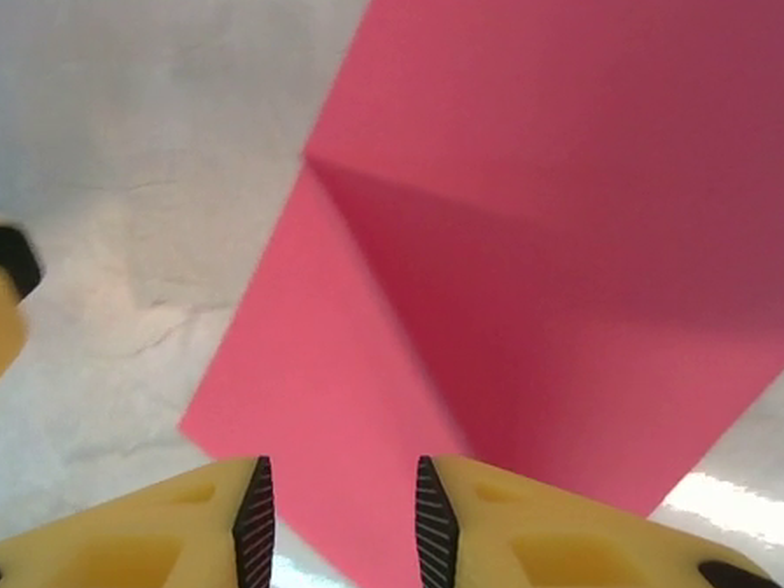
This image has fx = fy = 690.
To line up with the pink sheet at (604, 175), the gripper must shift right.
The axial distance from the jaws to the pink sheet at (604, 175) is 47 millimetres.
For pointing at the pink sheet at (604, 175), the required shift in the wrist image is up.
